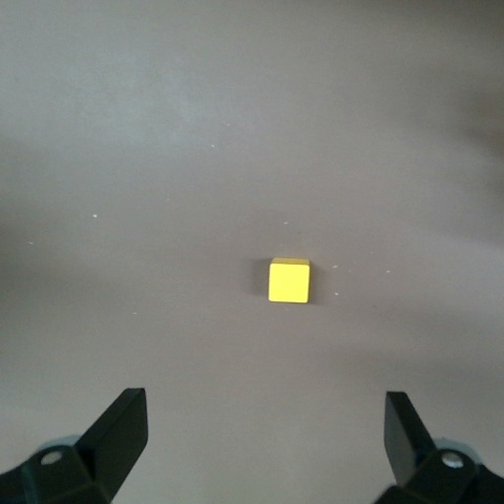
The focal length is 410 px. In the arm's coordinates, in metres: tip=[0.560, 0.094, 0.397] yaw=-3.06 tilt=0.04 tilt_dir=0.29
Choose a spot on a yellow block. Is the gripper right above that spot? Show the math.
Yellow block: pixel (290, 273)
Where the gripper would land: (297, 266)
Offset right in the image ≈ -0.009 m
Offset up in the image ≈ -0.009 m
Image right, in the arm's axes = (cos(yaw), sin(yaw)) = (cos(-3.06), sin(-3.06)) = (-0.997, -0.082)
Image up, in the arm's axes = (-sin(yaw), cos(yaw)) = (0.082, -0.997)
Move = offset right × image right + offset up × image up = -0.009 × (-0.997, -0.082) + (-0.009) × (0.082, -0.997) = (0.008, 0.010) m
Goal = tip + move = (0.560, 0.094) + (0.008, 0.010) = (0.568, 0.104) m
Length of the move = √(0.008² + 0.010²) = 0.013 m
Lined up (within 0.02 m)? 0.013 < 0.02, so yes
